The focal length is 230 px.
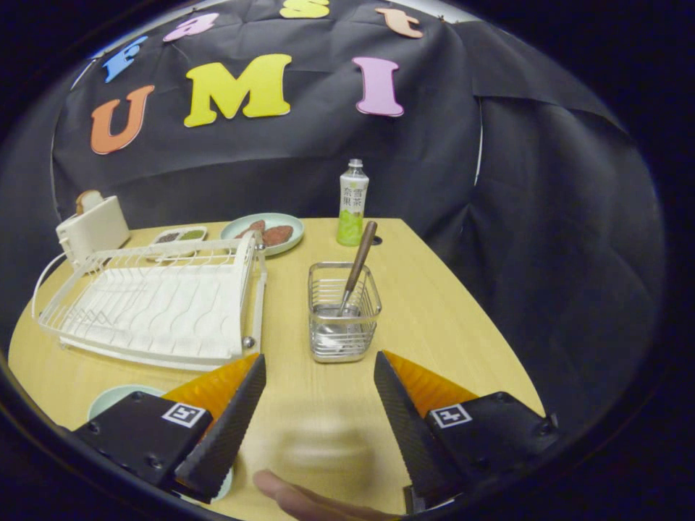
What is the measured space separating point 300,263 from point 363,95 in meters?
0.638

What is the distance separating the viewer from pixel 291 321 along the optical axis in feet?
1.054

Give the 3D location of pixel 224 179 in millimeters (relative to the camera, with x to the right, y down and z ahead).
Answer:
(-380, -299, 622)

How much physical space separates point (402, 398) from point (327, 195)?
0.733 metres

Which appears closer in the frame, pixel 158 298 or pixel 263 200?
pixel 158 298

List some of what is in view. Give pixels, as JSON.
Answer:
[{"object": "food plate", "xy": [263, 233]}]

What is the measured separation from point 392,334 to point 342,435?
179 millimetres

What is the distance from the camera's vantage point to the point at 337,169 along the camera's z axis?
2.302ft

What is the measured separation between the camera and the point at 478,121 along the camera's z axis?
0.659 m

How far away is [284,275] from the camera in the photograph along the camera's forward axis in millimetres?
423

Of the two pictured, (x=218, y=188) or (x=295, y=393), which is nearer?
(x=295, y=393)

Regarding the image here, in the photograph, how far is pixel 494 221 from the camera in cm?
73.4

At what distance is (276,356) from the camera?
0.863ft

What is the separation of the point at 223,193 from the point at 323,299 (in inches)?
22.32

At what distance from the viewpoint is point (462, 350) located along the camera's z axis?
11.48 inches

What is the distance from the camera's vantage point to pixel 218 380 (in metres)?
0.095

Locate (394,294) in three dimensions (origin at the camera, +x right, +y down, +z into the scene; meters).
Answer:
(0.083, 0.068, 0.398)

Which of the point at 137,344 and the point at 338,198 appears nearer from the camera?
the point at 137,344
